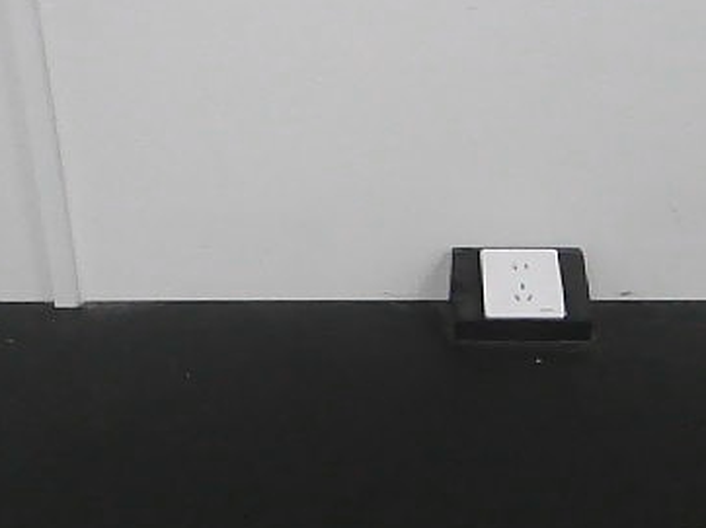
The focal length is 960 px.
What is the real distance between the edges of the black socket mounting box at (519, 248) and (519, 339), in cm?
10.5
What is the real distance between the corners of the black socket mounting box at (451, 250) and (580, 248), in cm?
14.3
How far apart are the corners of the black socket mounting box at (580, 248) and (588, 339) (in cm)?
11.3
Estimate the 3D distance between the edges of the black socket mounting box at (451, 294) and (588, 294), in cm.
14.8
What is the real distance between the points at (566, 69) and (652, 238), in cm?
22.0
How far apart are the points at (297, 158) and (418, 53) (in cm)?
17.1
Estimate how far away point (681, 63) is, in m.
1.00
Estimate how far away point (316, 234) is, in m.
1.07
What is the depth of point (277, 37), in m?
0.98
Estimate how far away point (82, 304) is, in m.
1.09
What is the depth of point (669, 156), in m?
1.03
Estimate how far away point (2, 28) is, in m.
0.98
